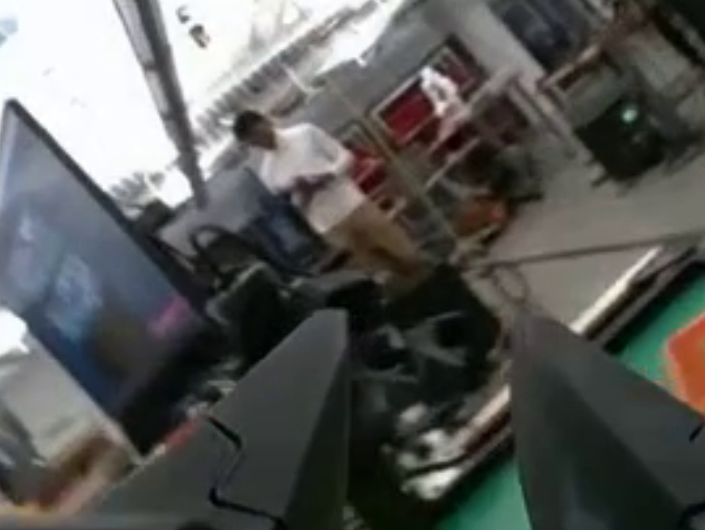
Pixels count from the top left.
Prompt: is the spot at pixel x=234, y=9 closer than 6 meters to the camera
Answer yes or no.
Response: yes

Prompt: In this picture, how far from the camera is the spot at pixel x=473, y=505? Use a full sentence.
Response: Seen from the camera, the spot at pixel x=473, y=505 lies at a depth of 0.69 meters.

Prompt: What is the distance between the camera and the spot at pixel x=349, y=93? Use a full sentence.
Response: In this image, the depth of the spot at pixel x=349, y=93 is roughly 4.31 meters.

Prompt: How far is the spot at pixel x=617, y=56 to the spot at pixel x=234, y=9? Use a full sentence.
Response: The 3D distance between the spot at pixel x=617, y=56 and the spot at pixel x=234, y=9 comes to 1.82 meters.

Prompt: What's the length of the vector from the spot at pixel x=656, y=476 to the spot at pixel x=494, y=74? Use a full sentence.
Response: The vector from the spot at pixel x=656, y=476 to the spot at pixel x=494, y=74 has a length of 4.45 meters.

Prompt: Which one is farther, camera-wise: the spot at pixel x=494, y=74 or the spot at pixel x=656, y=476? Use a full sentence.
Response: Of the spot at pixel x=494, y=74 and the spot at pixel x=656, y=476, the one with the larger depth is the spot at pixel x=494, y=74.

